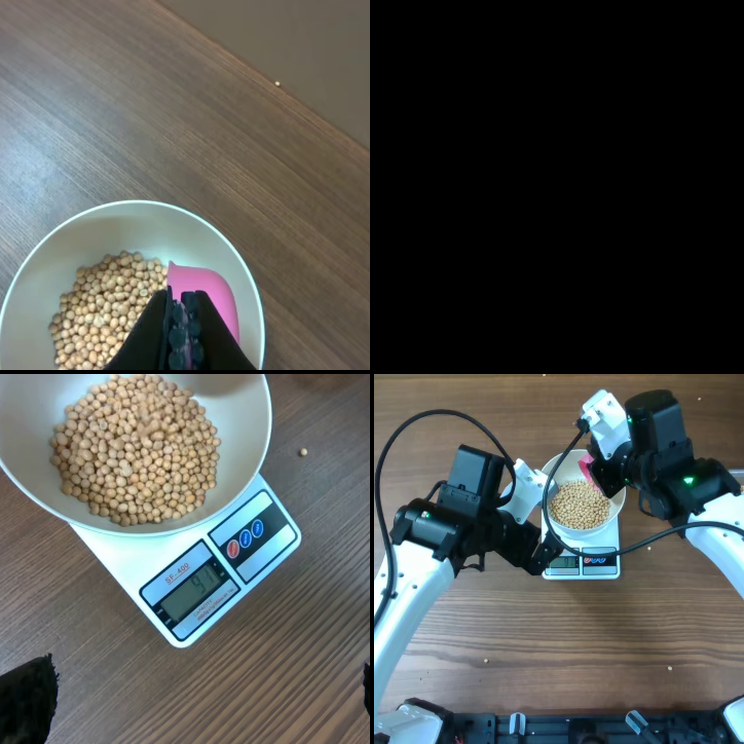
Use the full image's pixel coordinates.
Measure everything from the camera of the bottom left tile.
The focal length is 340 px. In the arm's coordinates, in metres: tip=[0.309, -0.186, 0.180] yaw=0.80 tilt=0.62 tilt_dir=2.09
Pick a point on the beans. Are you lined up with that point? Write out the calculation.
Beans: pixel (136, 450)
Spot straight below the gripper: (173, 632)
Error right in the image: about -0.034 m
Error up in the image: about 0.134 m
Image right, in the arm's axes = (cos(yaw), sin(yaw)) = (cos(0.80), sin(0.80)) = (0.697, 0.717)
Image up, in the arm's axes = (-sin(yaw), cos(yaw)) = (-0.717, 0.697)
Move = error right * image right + error up * image up = -0.034 * (0.697, 0.717) + 0.134 * (-0.717, 0.697) = (-0.120, 0.069) m
Target = tip + move = (0.309, -0.186) + (-0.120, 0.069) = (0.189, -0.117) m
Length of the move = sqrt((-0.120)^2 + 0.069^2) = 0.138 m
Lined up (within 0.02 m)? 0.138 >= 0.02, so no
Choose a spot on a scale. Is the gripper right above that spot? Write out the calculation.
Scale: pixel (196, 592)
Spot straight below the gripper: (173, 632)
Error right in the image: about 0.017 m
Error up in the image: about 0.032 m
Image right, in the arm's axes = (cos(yaw), sin(yaw)) = (cos(0.80), sin(0.80)) = (0.697, 0.717)
Image up, in the arm's axes = (-sin(yaw), cos(yaw)) = (-0.717, 0.697)
Move = error right * image right + error up * image up = 0.017 * (0.697, 0.717) + 0.032 * (-0.717, 0.697) = (-0.011, 0.034) m
Target = tip + move = (0.309, -0.186) + (-0.011, 0.034) = (0.298, -0.152) m
Length of the move = sqrt((-0.011)^2 + 0.034^2) = 0.036 m
Lined up (within 0.02 m)? 0.036 >= 0.02, so no
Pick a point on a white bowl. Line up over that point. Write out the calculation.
White bowl: pixel (2, 425)
Spot straight below the gripper: (173, 632)
Error right in the image: about -0.104 m
Error up in the image: about 0.119 m
Image right, in the arm's axes = (cos(yaw), sin(yaw)) = (cos(0.80), sin(0.80)) = (0.697, 0.717)
Image up, in the arm's axes = (-sin(yaw), cos(yaw)) = (-0.717, 0.697)
Move = error right * image right + error up * image up = -0.104 * (0.697, 0.717) + 0.119 * (-0.717, 0.697) = (-0.158, 0.008) m
Target = tip + move = (0.309, -0.186) + (-0.158, 0.008) = (0.151, -0.178) m
Length of the move = sqrt((-0.158)^2 + 0.008^2) = 0.158 m
Lined up to begin with (within 0.02 m)? 0.158 >= 0.02, so no
